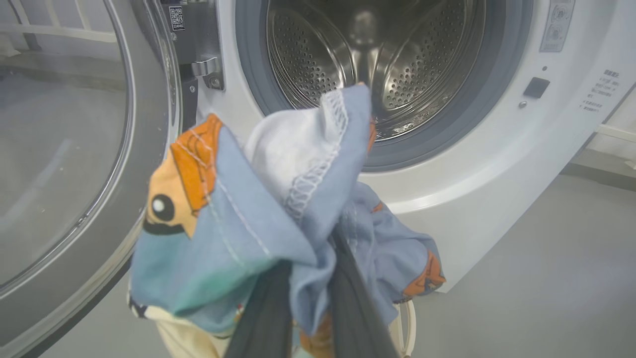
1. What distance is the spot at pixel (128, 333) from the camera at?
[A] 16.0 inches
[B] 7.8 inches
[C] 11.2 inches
A
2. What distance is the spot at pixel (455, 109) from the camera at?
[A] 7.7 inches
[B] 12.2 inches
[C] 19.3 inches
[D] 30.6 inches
B
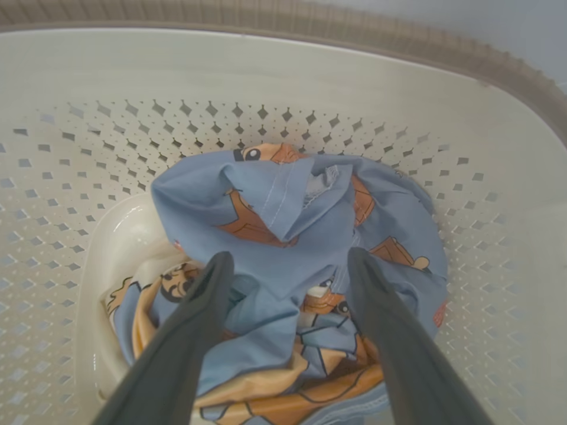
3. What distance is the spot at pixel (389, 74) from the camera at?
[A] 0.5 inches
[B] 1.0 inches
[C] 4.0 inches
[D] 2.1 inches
C
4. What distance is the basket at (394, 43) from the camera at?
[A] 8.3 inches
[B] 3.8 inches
B
